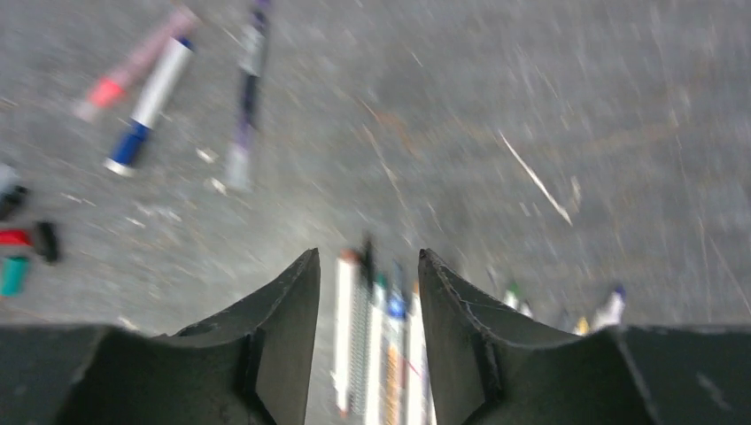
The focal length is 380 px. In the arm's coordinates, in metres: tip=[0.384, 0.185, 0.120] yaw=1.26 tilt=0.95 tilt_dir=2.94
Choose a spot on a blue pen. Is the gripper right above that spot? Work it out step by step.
Blue pen: at (178, 50)
Going straight down, the gripper lands at: (395, 247)
Error right in the picture ~ -0.159 m
Error up in the picture ~ 0.144 m
Picture right, in the arm's axes = (cos(yaw), sin(yaw)) = (cos(1.26), sin(1.26)) = (0.306, 0.952)
Picture up, in the arm's axes = (-sin(yaw), cos(yaw)) = (-0.952, 0.306)
Move = error right * picture right + error up * picture up = -0.159 * (0.306, 0.952) + 0.144 * (-0.952, 0.306) = (-0.186, -0.107) m
Goal = tip + move = (0.384, 0.185) + (-0.186, -0.107) = (0.198, 0.078) m
Distance to move = sqrt((-0.186)**2 + (-0.107)**2) = 0.215 m
Lined up (within 0.02 m)? 0.215 >= 0.02, so no
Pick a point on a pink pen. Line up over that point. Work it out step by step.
Pink pen: at (111, 88)
Going straight down, the gripper lands at: (395, 247)
Error right in the picture ~ -0.214 m
Error up in the picture ~ 0.120 m
Picture right, in the arm's axes = (cos(yaw), sin(yaw)) = (cos(1.26), sin(1.26)) = (0.306, 0.952)
Picture up, in the arm's axes = (-sin(yaw), cos(yaw)) = (-0.952, 0.306)
Move = error right * picture right + error up * picture up = -0.214 * (0.306, 0.952) + 0.120 * (-0.952, 0.306) = (-0.180, -0.167) m
Goal = tip + move = (0.384, 0.185) + (-0.180, -0.167) = (0.204, 0.018) m
Distance to move = sqrt((-0.180)**2 + (-0.167)**2) = 0.246 m
Lined up already (within 0.02 m)? 0.246 >= 0.02, so no
